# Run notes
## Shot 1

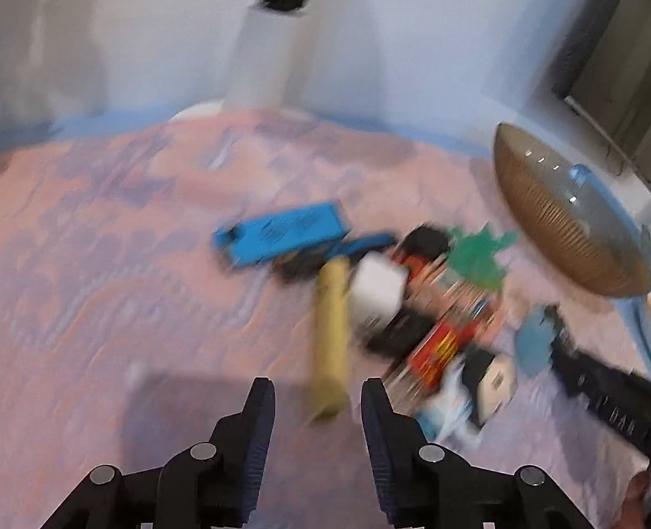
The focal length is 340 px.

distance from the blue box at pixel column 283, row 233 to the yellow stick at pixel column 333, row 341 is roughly 7.0 centimeters
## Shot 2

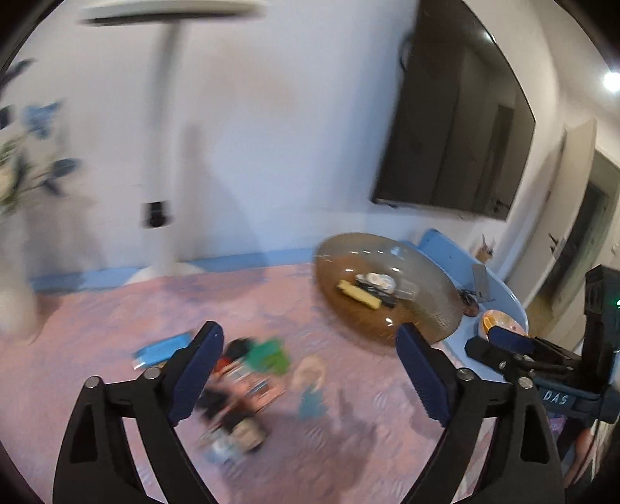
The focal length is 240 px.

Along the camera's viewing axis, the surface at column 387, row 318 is 38.1 centimeters out.
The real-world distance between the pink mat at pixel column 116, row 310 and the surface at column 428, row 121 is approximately 60.2 centimeters.
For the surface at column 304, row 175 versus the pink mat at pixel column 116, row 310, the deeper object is the surface at column 304, row 175.
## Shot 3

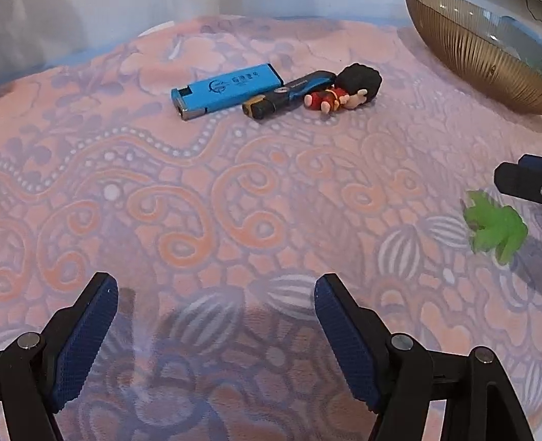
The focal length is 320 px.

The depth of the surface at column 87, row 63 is 23.0 centimeters.
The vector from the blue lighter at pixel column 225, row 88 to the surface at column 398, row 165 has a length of 12.8 centimeters.
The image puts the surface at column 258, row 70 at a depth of 21.7 centimeters.
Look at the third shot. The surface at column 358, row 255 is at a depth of 14.8 centimeters.
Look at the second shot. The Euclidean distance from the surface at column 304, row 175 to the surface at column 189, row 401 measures 41.5 centimeters.
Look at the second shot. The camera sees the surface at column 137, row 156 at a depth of 26.7 centimeters.
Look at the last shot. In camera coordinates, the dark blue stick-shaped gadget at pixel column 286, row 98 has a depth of 20.5 centimeters.
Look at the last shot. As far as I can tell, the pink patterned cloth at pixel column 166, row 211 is 15.3 centimeters from the camera.
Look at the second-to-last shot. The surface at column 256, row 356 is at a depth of 24.3 centimeters.
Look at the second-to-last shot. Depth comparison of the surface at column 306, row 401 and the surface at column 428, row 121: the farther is the surface at column 428, row 121.
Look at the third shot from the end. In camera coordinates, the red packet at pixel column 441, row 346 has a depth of 15.2 centimeters.
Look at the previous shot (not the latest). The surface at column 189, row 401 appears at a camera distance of 6.9 centimeters.
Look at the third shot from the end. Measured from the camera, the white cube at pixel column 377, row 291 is 16.7 centimeters away.
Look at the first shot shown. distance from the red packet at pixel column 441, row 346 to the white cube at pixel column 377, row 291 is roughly 4.2 centimeters
